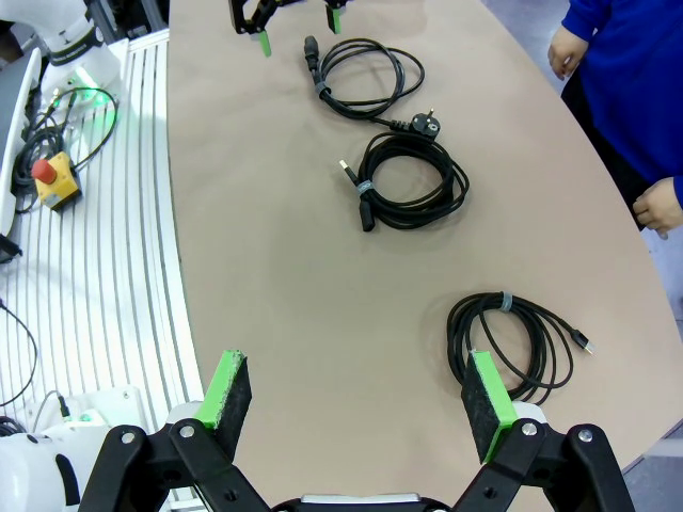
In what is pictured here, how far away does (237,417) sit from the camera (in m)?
0.114

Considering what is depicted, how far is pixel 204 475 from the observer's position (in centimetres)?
7.7

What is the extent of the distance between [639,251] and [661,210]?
0.145m

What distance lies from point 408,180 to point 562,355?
0.905 ft

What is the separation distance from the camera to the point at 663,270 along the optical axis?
137.4 cm

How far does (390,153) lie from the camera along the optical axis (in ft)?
1.509

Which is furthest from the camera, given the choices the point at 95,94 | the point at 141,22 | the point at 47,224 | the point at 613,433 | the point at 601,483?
the point at 141,22

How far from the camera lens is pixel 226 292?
0.402m

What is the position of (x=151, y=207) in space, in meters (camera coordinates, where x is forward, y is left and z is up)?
(0.596, 0.325, 0.096)

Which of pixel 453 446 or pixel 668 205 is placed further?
pixel 668 205

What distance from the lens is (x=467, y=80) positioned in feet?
1.712

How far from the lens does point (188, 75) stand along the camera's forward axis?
51.6cm

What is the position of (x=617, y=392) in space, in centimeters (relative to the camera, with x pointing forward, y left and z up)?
(36.8, -33.3, -15.5)

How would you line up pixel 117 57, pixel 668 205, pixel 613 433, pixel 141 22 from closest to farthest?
pixel 613 433
pixel 668 205
pixel 117 57
pixel 141 22

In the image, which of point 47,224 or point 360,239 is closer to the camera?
point 360,239

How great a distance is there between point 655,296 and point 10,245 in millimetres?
1013

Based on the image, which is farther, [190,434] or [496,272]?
[496,272]

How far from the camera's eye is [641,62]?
452mm

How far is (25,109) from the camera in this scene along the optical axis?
658 mm

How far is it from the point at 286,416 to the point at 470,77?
53.0cm

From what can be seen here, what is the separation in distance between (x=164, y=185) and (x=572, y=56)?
2.861ft

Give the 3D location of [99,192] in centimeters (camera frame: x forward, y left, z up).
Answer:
(61.0, 44.9, 13.2)

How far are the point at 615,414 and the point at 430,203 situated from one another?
13.59 inches
